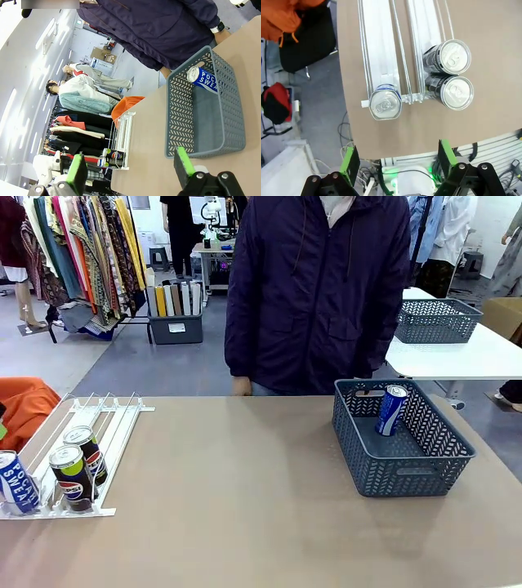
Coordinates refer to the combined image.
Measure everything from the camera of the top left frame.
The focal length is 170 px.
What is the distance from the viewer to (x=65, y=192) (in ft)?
0.271

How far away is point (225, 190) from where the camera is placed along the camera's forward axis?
0.255 feet

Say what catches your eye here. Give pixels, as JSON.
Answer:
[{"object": "dispenser", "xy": [122, 137]}, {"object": "dark grey lattice basket", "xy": [180, 116]}]

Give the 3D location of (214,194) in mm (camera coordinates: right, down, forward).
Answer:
(52, 60, 85)

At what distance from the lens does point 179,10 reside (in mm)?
557

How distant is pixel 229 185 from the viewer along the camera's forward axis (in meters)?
0.079

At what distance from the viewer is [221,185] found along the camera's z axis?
8.2 centimetres

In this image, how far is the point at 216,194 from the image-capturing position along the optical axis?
0.085 m

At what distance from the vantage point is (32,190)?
0.080 metres

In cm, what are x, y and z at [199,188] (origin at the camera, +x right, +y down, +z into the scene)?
(3.9, 5.1, 8.2)

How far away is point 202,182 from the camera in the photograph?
8.6 cm
